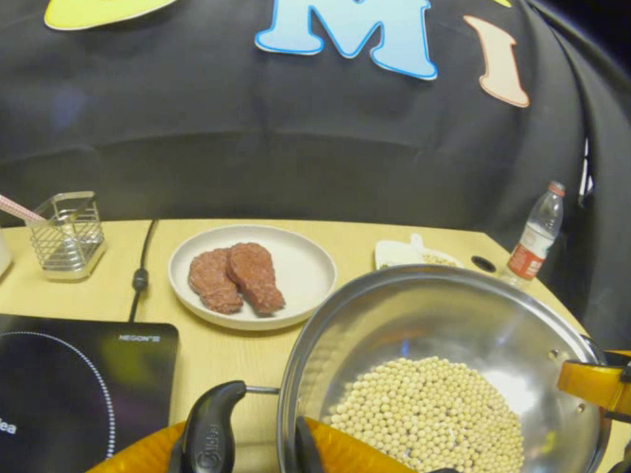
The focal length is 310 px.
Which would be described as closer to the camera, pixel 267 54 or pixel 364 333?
pixel 364 333

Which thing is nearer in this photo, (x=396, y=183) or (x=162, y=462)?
(x=162, y=462)

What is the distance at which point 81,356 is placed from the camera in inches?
6.54

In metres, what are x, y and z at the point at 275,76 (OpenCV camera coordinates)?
(-0.052, -0.329, 0.472)

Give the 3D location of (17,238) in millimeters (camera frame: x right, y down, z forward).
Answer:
(-579, -23, 383)

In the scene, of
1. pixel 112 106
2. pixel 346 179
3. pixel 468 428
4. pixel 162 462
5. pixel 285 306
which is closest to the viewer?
pixel 162 462

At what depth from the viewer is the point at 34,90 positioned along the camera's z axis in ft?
1.016

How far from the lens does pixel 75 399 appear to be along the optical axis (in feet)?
0.431

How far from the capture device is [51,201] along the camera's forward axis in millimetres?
325

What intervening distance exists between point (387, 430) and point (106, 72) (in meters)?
0.663

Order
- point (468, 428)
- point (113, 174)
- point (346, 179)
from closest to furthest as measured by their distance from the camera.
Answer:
point (468, 428) → point (113, 174) → point (346, 179)

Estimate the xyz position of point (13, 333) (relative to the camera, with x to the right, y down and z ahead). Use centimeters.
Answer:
(-26.8, 9.0, 15.6)

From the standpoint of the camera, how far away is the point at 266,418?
0.207 metres

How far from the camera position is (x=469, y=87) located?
1.828ft

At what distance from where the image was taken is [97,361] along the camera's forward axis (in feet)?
0.550

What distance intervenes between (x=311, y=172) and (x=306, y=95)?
17.7 cm

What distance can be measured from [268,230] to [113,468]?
424 mm

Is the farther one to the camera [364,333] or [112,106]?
[112,106]

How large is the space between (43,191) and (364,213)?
2.258 ft

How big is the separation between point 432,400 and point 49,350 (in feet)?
1.058

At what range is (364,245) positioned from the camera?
0.536m

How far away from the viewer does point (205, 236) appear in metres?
0.429

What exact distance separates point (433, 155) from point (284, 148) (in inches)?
13.41
